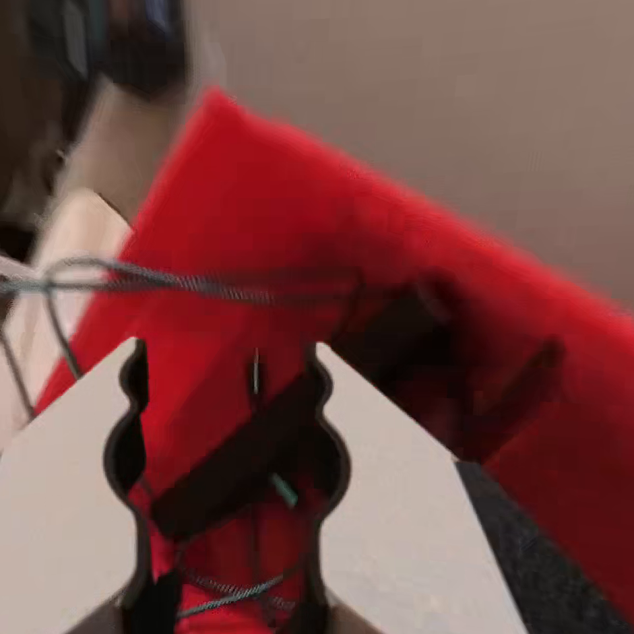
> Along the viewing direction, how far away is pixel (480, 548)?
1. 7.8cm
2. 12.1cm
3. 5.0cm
1. 7.8cm
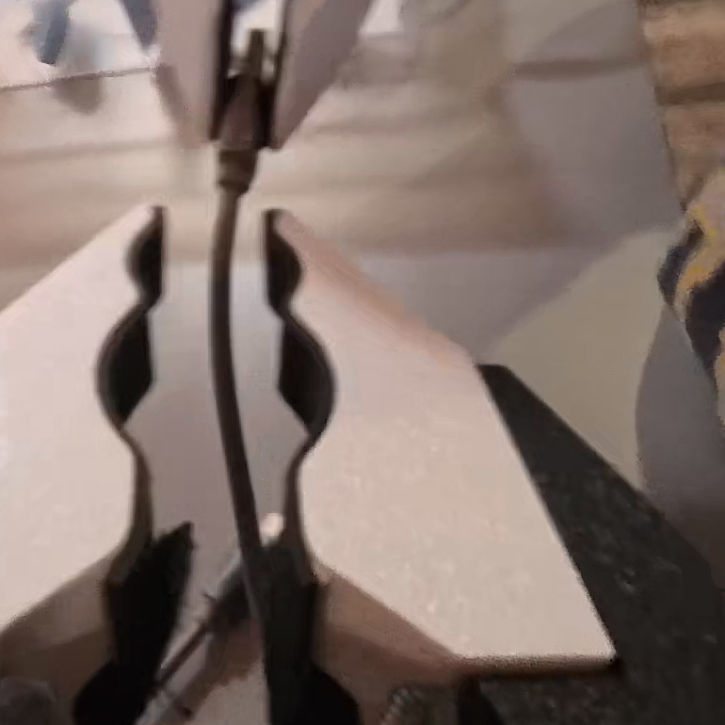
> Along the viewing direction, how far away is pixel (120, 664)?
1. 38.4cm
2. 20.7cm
2. 20.7cm
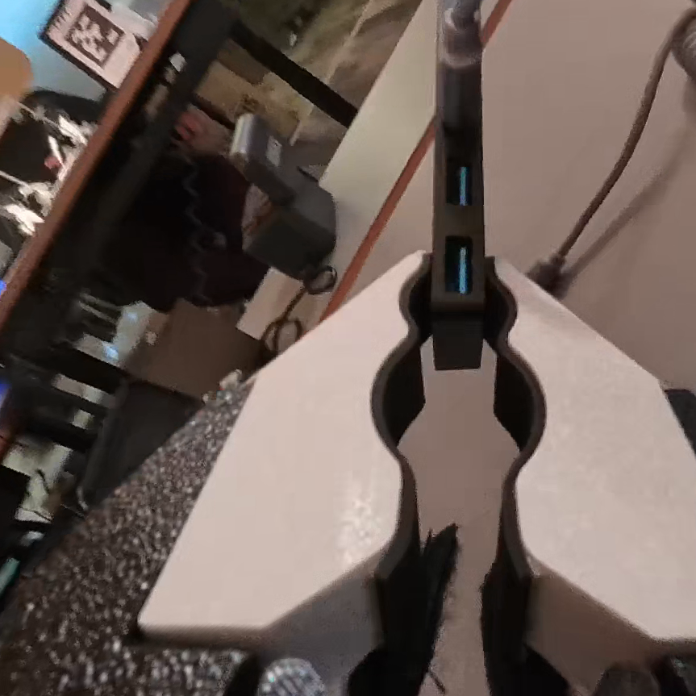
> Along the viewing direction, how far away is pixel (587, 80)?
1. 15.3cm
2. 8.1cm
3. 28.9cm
3. 28.9cm
